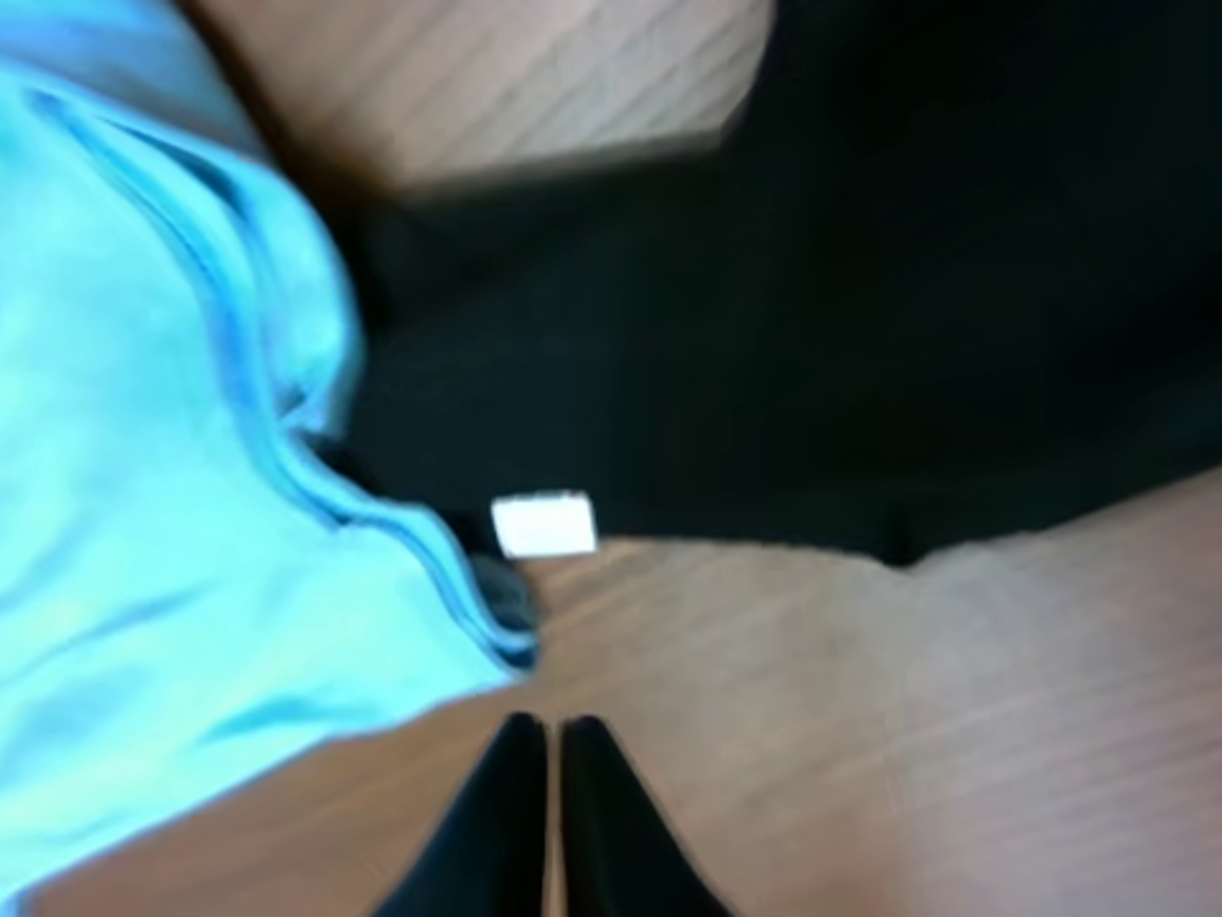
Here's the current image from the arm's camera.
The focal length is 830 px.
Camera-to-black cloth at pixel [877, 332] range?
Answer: 20 centimeters
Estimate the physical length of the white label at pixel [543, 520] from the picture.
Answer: 3 centimeters
